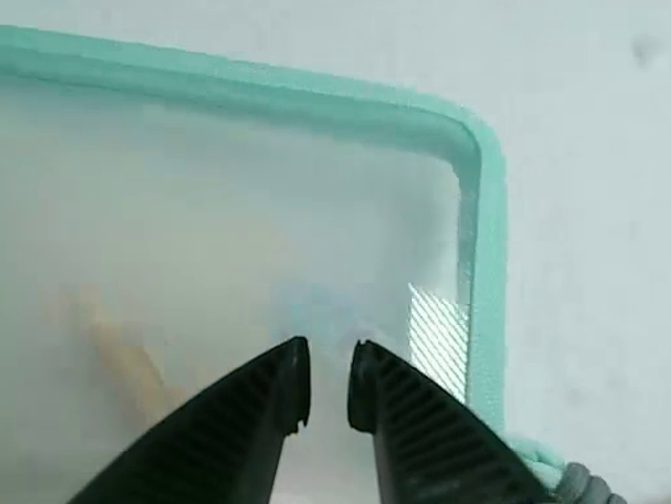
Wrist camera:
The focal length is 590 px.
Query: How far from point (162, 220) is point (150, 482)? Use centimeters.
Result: Around 13.5 cm.
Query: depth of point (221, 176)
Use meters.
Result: The camera is 0.220 m from point (221, 176).
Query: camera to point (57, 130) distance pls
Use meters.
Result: Maybe 0.219 m.
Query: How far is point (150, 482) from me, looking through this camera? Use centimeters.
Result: The depth is 8.8 cm.
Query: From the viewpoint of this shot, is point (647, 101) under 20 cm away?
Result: No
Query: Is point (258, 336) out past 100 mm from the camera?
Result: Yes
